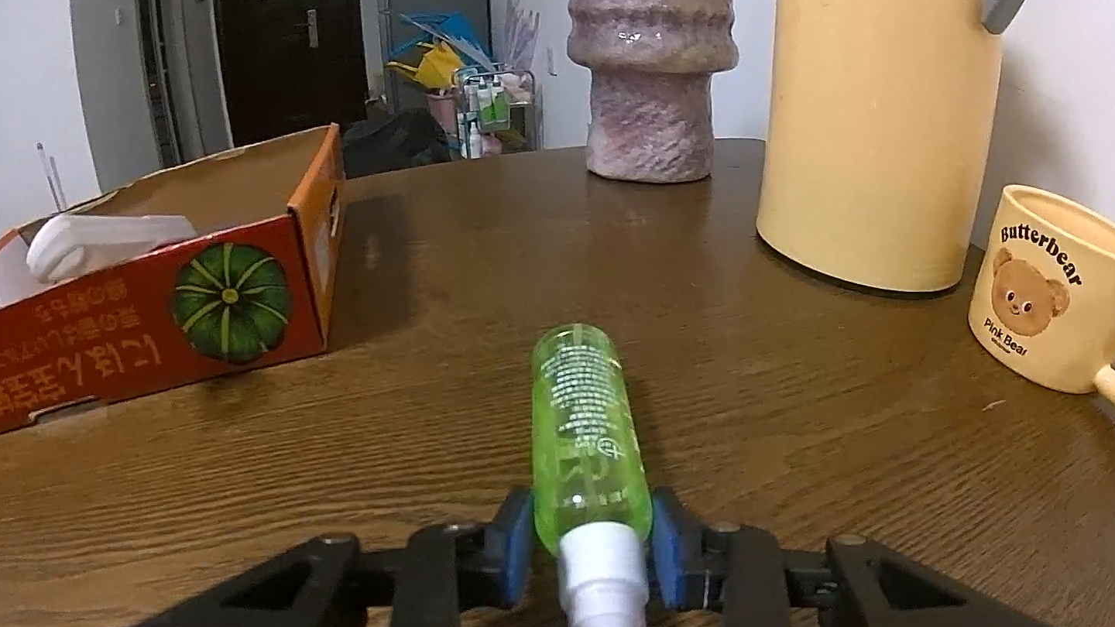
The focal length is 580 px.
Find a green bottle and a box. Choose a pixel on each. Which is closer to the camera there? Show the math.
Green bottle: pixel (592, 499), depth ≈ 12.3 cm
Box: pixel (240, 296), depth ≈ 21.5 cm
Depths: 12.3 < 21.5
Answer: green bottle
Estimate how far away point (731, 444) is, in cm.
20.0
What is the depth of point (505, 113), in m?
1.712
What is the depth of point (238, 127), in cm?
364.8
